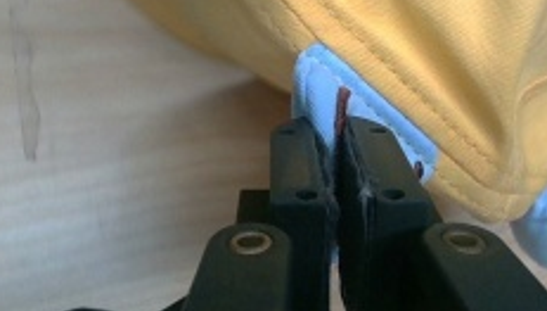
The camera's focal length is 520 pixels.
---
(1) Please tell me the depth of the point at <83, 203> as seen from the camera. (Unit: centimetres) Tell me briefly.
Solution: It's 22.8cm away.
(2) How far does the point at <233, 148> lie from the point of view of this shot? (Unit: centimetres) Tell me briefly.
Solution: 25.2cm.
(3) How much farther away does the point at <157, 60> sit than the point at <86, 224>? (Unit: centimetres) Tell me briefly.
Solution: Estimated 4.9cm.
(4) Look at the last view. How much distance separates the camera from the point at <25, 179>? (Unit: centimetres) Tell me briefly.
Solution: Roughly 22.9cm from the viewpoint.
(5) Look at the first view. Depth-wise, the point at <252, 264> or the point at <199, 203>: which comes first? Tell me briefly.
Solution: It's the point at <252, 264>.
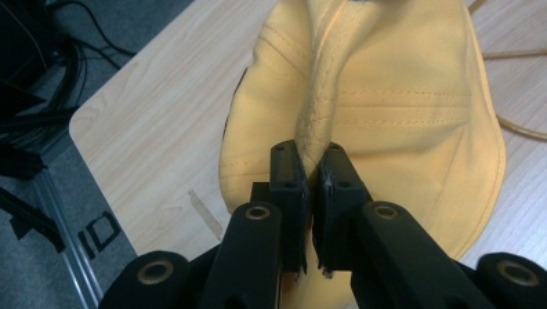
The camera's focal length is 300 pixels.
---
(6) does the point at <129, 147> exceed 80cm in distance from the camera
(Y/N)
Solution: N
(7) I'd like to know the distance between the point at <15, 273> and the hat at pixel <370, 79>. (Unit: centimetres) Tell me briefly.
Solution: ~141.3cm
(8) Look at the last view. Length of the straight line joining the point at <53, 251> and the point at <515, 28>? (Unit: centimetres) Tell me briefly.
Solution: roughly 134.0cm
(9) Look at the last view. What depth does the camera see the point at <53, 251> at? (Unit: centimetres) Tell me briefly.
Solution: Close to 104.8cm.
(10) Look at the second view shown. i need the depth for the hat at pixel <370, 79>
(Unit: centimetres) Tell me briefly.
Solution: 13.3cm or so.
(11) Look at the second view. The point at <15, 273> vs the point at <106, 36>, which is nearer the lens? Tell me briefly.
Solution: The point at <15, 273> is closest.
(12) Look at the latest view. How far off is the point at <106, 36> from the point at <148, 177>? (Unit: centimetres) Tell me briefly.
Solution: I'd say 124.9cm.
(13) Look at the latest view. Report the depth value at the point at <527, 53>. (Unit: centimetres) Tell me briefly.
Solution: Maybe 25.0cm.
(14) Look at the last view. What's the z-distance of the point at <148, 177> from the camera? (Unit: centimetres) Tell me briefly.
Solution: It's roughly 31.8cm from the lens.
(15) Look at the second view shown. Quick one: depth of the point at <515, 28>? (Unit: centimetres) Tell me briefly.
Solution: 25.8cm from the camera.
